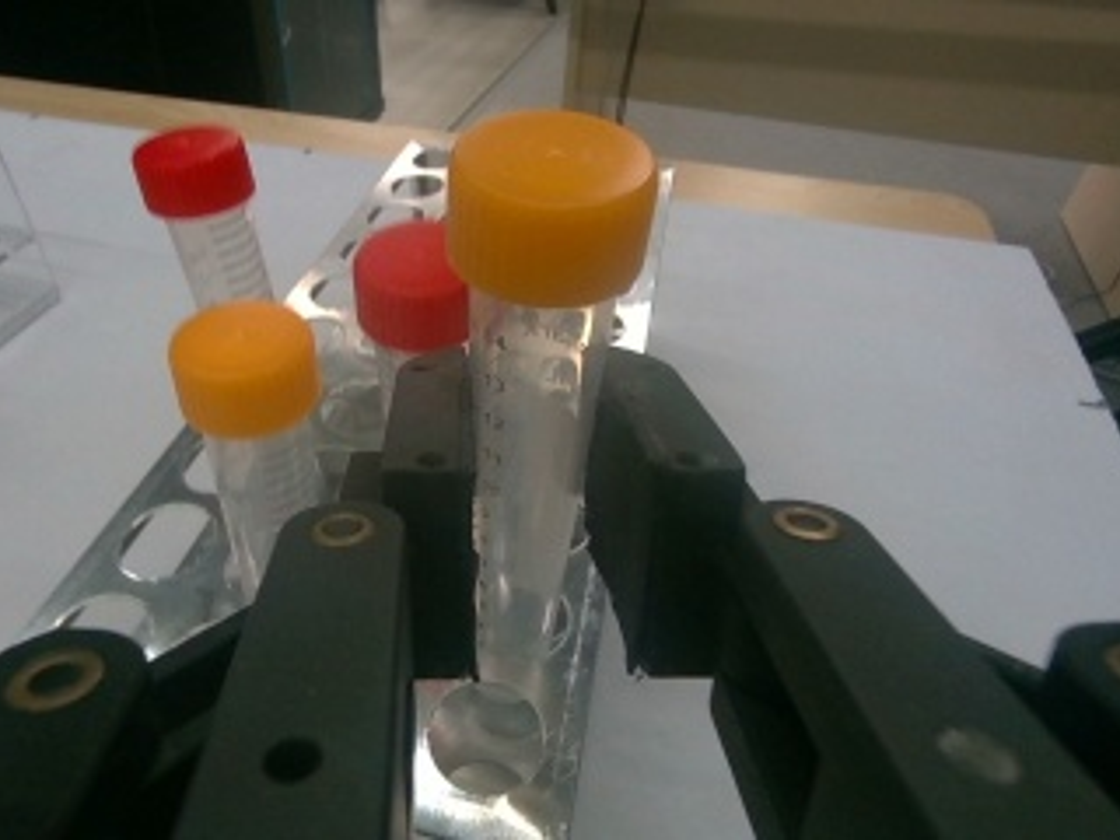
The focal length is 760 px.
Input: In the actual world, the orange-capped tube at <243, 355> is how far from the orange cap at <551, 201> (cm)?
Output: 5.9 centimeters
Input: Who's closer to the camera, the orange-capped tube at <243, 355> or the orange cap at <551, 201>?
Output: the orange cap
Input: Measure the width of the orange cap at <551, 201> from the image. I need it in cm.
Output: 1.9 centimeters
